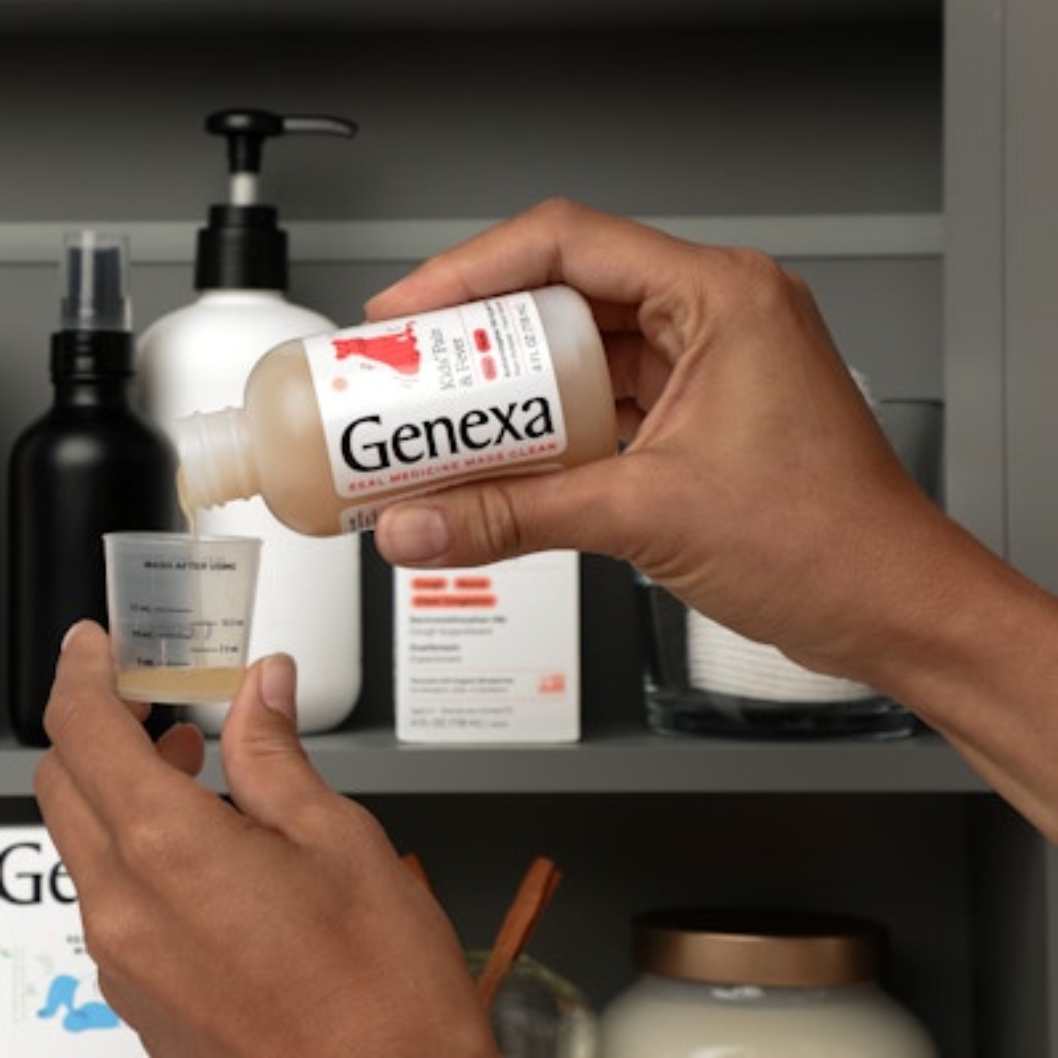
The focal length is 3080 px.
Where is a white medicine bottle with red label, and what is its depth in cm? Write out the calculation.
Location: (404, 409)
Opposite edges: (181, 468), (600, 361)
Size in pixels = √((600 − 181)² + (468 − 361)²) = 432 px
Real size ≈ 10.4 cm
Distance = focal length × real size ÷ size in pixels = 3080 × 10.4 ÷ 432 = 74.1 cm
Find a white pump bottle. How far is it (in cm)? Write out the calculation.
Location: (216, 377)
Opposite edges: (210, 117), (306, 727)
Size in pixels = √((306 − 210)² + (727 − 117)²) = 618 px
Real size ≈ 19.1 cm
Distance = focal length × real size ÷ size in pixels = 3080 × 19.1 ÷ 618 = 95.2 cm
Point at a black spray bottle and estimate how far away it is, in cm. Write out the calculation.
Location: (78, 475)
Opposite edges: (41, 741), (115, 237)
Size in pixels = √((115 − 41)² + (741 − 237)²) = 509 px
Real size ≈ 15.4 cm
Distance = focal length × real size ÷ size in pixels = 3080 × 15.4 ÷ 509 = 93.2 cm
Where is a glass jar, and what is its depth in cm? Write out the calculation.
Location: (746, 682)
Opposite edges: (645, 648), (905, 735)
Size in pixels = √((905 − 645)² + (735 − 648)²) = 274 px
Real size ≈ 8.3 cm
Distance = focal length × real size ÷ size in pixels = 3080 × 8.3 ÷ 274 = 93.3 cm
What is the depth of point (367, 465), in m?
0.74
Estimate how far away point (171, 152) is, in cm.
103.2
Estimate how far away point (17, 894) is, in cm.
92.8
